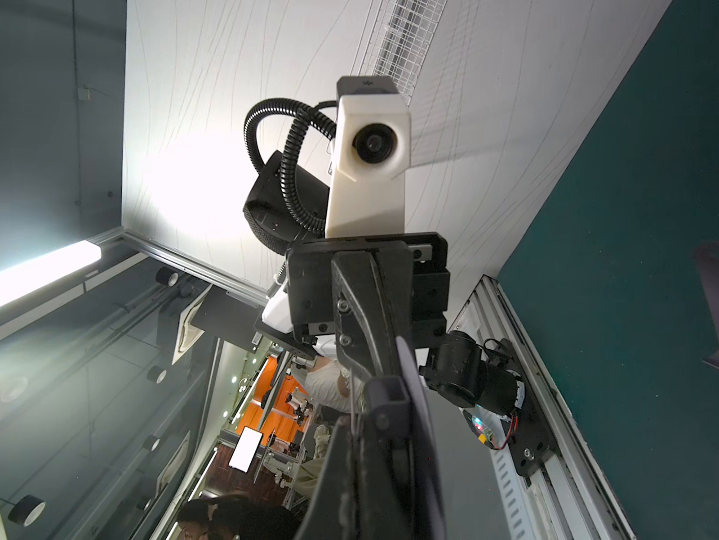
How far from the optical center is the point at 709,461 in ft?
0.803

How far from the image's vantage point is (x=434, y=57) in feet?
1.834

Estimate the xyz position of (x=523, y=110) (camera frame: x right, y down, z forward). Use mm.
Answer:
(306, -279, 569)

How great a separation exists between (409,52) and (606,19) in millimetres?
318

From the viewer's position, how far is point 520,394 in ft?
1.472

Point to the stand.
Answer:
[384,403]

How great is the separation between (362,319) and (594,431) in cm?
36.2

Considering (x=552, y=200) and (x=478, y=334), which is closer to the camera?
(x=552, y=200)

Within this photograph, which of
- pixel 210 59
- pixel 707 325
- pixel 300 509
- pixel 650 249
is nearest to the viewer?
pixel 300 509

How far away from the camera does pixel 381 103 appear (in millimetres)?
139

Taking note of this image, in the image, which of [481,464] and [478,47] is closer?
[481,464]

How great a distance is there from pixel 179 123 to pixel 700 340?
0.925 metres

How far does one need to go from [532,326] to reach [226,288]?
737 mm

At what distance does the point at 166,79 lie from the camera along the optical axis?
661 millimetres

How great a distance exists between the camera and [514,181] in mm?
622

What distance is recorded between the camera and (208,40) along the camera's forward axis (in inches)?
24.05

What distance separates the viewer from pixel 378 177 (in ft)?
0.520

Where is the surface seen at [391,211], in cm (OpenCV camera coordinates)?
(1.8, -3.0, 16.8)
